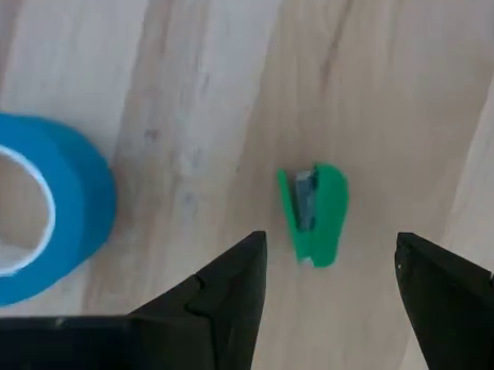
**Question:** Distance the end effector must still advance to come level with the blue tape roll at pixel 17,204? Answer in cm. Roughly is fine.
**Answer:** approximately 2 centimeters

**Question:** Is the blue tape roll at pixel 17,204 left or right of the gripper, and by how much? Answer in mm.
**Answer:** left by 116 millimeters

